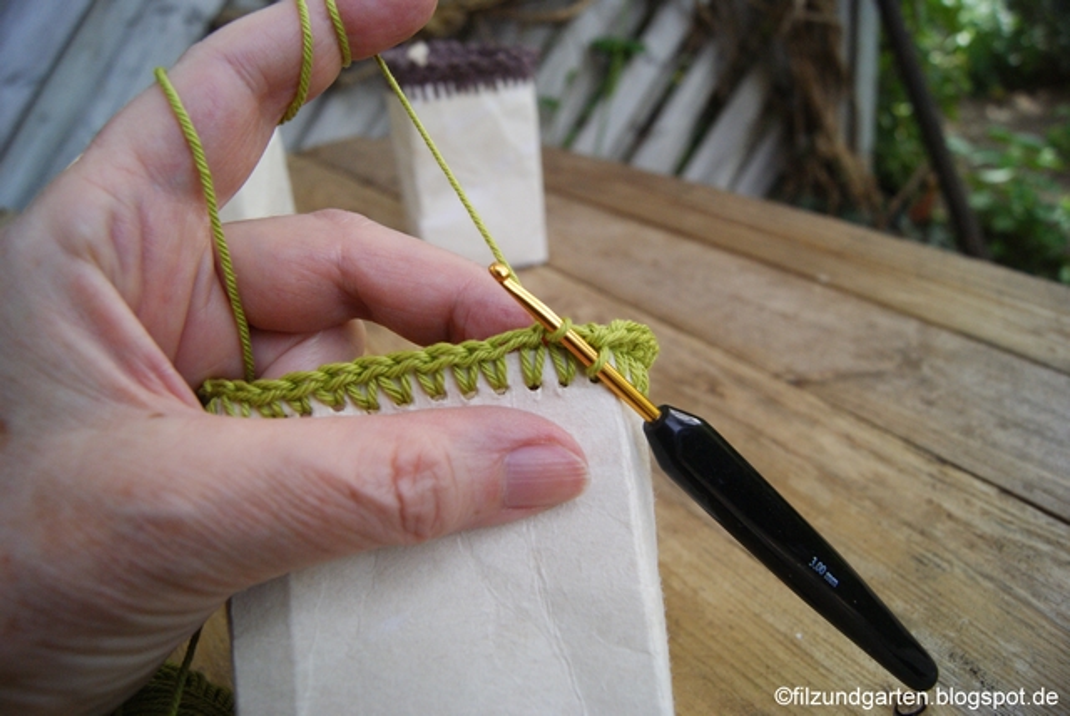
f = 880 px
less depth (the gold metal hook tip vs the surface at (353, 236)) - The gold metal hook tip
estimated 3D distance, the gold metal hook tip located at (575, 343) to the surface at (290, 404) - 0.05m
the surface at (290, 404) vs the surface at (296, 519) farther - The surface at (290, 404)
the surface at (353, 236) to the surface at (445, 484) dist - 0.07m
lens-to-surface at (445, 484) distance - 0.13m
